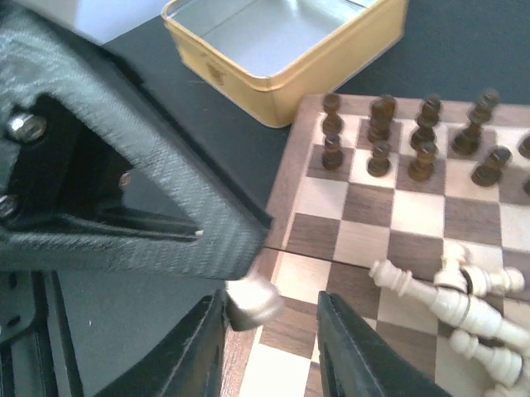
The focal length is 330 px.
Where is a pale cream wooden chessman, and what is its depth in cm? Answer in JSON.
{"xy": [459, 309], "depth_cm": 15.8}
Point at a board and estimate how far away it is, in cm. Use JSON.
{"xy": [343, 219], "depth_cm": 21.3}
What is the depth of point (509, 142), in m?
0.22
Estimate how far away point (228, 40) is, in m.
0.38
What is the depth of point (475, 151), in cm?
21.7
